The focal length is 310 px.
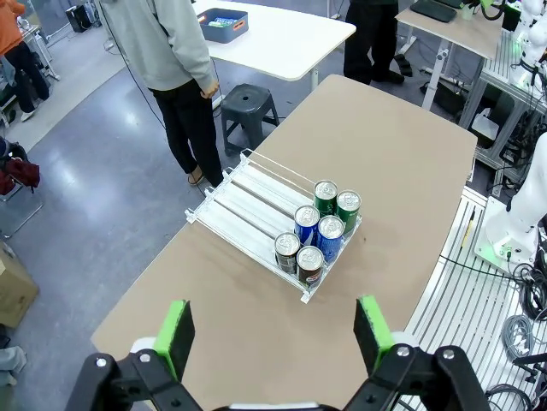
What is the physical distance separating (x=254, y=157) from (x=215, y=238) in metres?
0.270

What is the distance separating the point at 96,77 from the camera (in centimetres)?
296.6

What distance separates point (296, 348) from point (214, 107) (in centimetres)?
210.3

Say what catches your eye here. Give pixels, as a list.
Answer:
- clear-plastic three-lane dispenser [244, 195]

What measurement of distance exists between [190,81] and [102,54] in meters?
3.216

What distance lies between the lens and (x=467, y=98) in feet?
7.332

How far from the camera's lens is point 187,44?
0.954 metres

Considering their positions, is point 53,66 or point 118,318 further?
point 53,66

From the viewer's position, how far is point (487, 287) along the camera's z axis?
0.750 meters

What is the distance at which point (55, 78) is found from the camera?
10.320ft

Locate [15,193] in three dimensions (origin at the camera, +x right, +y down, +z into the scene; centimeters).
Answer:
(-240.2, -13.1, 212.6)

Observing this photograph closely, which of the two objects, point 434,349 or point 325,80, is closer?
point 434,349

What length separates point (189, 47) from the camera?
967mm

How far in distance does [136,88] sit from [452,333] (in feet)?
10.262

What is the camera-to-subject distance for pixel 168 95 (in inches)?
49.35

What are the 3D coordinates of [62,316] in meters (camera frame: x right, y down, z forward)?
(-1.336, 0.683, 1.530)

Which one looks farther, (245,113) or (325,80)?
(245,113)

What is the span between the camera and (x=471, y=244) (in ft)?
2.726
